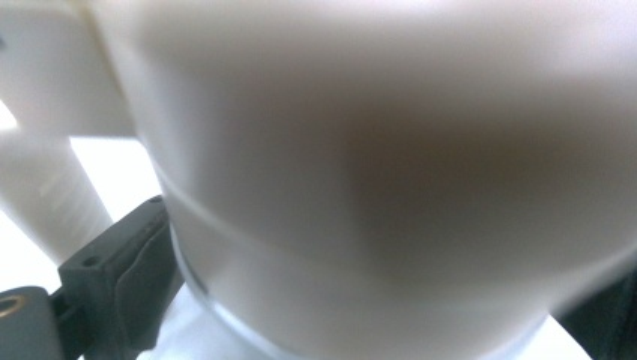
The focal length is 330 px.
pixel (466, 102) distance to camera: 8.8 centimetres
estimated depth of pixel (484, 126): 8.7 centimetres
pixel (490, 303) z-depth: 7.7 centimetres
distance camera to pixel (329, 288): 7.5 centimetres
depth of pixel (564, 263): 8.3 centimetres
d(pixel (329, 288), pixel (466, 102)): 6.1 centimetres
